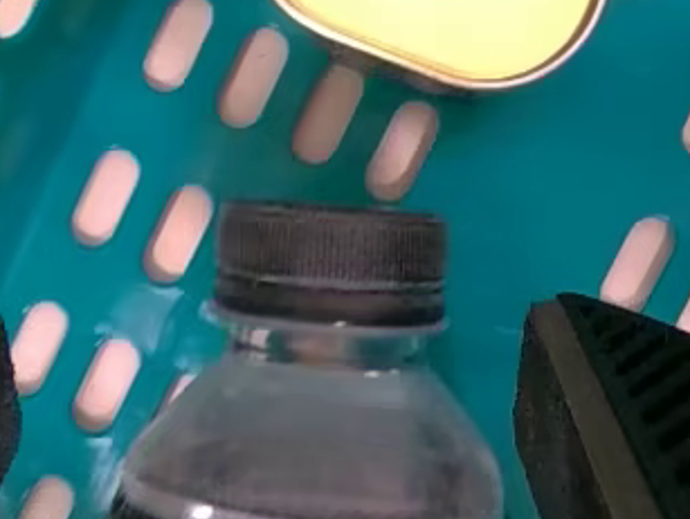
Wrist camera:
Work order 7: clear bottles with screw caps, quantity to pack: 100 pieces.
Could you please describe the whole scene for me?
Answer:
A clear bottle is in the foreground, in front of a teal surface patterned with pale pink, pill-shaped ovals. Part of a shiny, gold-coloured tin with rounded corners shows at the top, and dark gripper parts appear at the left and right edges.
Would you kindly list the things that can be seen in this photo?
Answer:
There is a clear bottle with a black cap, a gold-coloured tin, dark gripper fingers and a teal surface with pale pink ovals.
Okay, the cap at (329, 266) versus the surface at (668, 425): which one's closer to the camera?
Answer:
The surface at (668, 425).
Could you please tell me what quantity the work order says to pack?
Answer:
100 pieces
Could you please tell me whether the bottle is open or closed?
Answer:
The bottle is closed, with its cap on.
